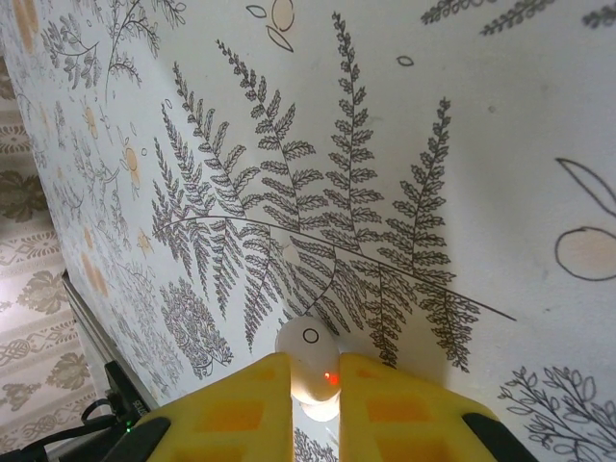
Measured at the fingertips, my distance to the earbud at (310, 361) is 0.4 cm.
